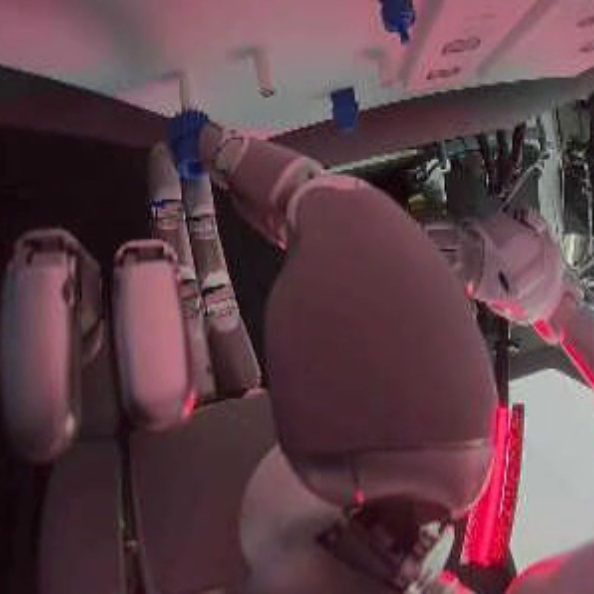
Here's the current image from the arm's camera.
**I want the depth gap: how far behind the spot at column 150, row 2 is the spot at column 262, row 32? In mm, please. A rough figure will do.**
About 37 mm further away.

**I want the depth gap: how far behind the spot at column 196, row 64 is the spot at column 210, row 104? In mm, please. A rough figure will do.**
About 46 mm further away.

**I want the depth gap: how far behind the spot at column 210, row 8 is the spot at column 210, row 62? In mm, please. A rough figure will do.**
About 34 mm further away.

**I'd like the distance from the camera to the spot at column 224, row 34. In mm, please. A rough figure will do.**
About 88 mm.

